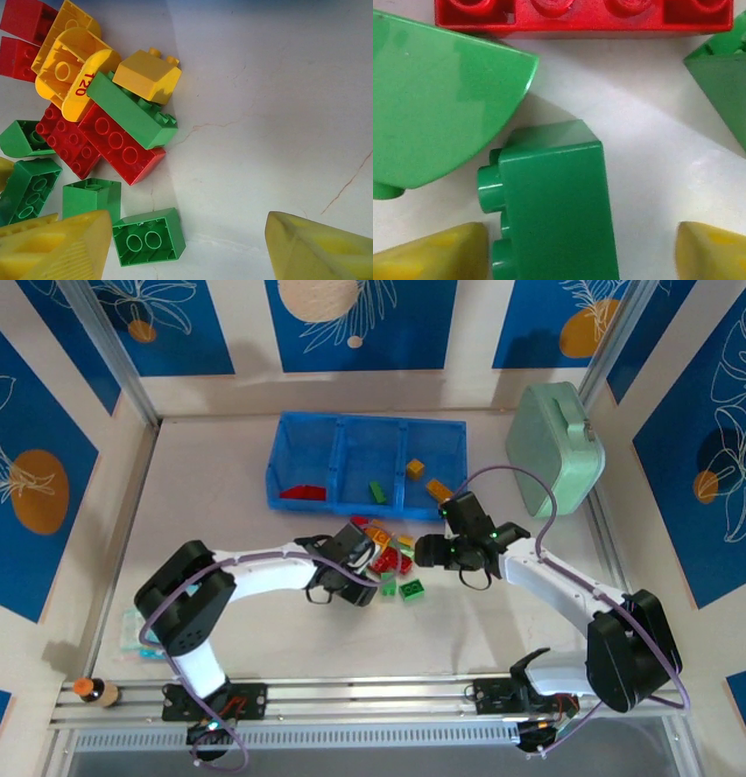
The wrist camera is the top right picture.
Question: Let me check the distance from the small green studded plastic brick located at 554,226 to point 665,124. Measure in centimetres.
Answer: I'd say 4.7 cm.

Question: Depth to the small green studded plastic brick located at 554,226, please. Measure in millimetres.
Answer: Maybe 65 mm.

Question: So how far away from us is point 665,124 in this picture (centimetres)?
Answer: Approximately 9.5 cm.

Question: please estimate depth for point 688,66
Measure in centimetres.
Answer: Around 9.0 cm.

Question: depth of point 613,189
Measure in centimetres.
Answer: Roughly 9.8 cm from the viewpoint.

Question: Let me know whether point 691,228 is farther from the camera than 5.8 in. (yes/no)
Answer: No.

